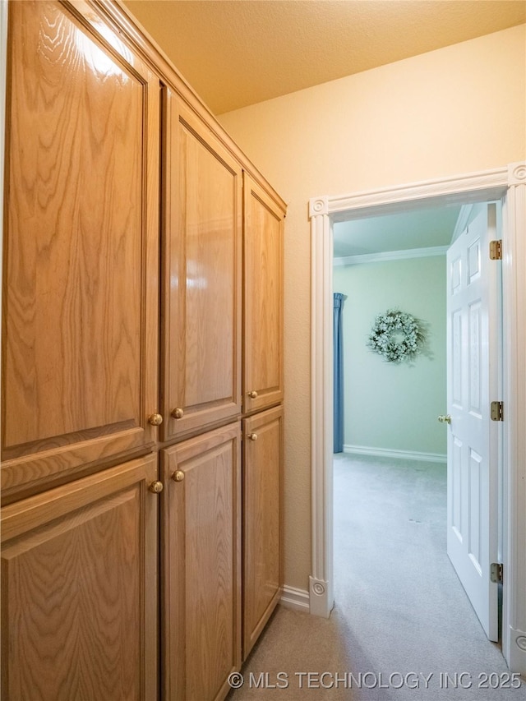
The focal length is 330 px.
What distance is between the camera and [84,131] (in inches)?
27.0

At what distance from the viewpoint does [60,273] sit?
642 mm

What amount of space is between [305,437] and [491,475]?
871mm

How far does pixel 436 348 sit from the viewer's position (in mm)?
4305

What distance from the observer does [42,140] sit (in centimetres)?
61

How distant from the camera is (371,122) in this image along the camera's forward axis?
166cm

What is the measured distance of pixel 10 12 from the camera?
22.0 inches

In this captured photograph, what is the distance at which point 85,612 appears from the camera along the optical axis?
690 millimetres

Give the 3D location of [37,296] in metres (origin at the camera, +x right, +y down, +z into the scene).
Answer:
(-0.41, -0.10, 0.60)

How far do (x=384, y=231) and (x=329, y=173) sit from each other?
2258 mm

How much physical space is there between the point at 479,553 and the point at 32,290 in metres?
2.17

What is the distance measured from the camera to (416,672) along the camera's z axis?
4.60 ft

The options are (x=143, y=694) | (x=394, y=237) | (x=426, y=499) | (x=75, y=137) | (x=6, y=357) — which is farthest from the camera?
(x=394, y=237)

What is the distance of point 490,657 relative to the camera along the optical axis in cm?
146

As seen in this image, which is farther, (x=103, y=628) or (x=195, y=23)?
(x=195, y=23)

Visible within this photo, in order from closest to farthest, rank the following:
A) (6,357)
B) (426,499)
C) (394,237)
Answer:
1. (6,357)
2. (426,499)
3. (394,237)

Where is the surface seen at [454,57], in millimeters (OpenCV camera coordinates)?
(866, -1323, 1509)

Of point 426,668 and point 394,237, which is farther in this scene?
point 394,237

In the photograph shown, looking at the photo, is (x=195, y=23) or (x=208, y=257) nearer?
(x=208, y=257)

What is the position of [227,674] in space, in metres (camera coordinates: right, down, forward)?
(-0.13, 1.18, 1.22)

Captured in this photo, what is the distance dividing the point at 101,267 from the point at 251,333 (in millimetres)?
773

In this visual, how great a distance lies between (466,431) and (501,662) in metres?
1.00

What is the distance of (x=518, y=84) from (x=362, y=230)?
7.43ft
